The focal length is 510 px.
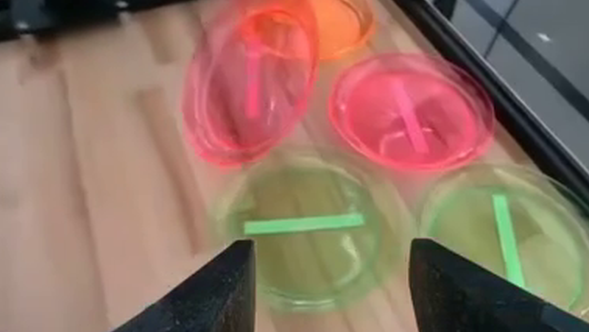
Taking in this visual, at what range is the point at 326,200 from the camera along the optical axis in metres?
0.435

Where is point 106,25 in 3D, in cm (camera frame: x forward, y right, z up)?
(57.7, -21.5, 16.1)

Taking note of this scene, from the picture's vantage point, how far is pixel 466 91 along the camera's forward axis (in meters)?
0.519

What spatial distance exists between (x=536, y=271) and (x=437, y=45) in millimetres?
273

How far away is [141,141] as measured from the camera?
18.54 inches

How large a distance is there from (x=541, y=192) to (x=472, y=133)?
0.272 feet

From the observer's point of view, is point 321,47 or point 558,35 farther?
point 558,35

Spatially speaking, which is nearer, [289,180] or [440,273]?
[440,273]

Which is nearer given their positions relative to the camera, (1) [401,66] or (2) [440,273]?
(2) [440,273]

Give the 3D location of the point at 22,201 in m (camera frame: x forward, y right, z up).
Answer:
(0.426, -0.232, -0.031)

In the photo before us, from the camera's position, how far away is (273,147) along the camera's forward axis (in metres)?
0.471

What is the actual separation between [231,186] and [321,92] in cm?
14.5

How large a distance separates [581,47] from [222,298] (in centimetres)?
221.9

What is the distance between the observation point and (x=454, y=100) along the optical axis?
513mm

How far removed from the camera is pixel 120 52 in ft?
1.800

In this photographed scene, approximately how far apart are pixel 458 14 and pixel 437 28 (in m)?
1.637

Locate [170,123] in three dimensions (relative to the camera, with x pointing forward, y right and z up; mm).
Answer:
(486, -119, 40)

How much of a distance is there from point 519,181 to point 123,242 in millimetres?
346

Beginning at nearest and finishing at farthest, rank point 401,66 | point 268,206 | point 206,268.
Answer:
point 206,268
point 268,206
point 401,66

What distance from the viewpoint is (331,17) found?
1.947ft

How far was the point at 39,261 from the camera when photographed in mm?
392

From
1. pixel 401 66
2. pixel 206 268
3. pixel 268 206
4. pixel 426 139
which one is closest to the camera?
pixel 206 268

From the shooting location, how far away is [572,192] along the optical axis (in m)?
0.437
